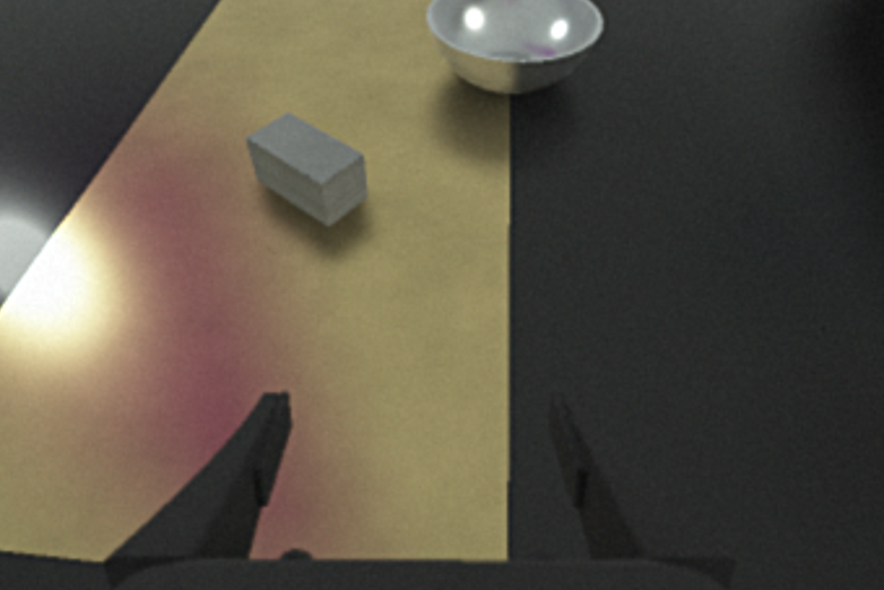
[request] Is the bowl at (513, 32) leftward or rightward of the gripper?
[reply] Hmm, right.
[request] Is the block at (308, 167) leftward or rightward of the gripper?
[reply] Hmm, left.
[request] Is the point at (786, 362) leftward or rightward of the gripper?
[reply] Hmm, right.
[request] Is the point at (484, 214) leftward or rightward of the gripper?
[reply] Hmm, right.
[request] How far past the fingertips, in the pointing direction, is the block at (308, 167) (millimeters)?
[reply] 224 millimeters.
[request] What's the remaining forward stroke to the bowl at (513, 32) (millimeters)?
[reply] Something like 418 millimeters.
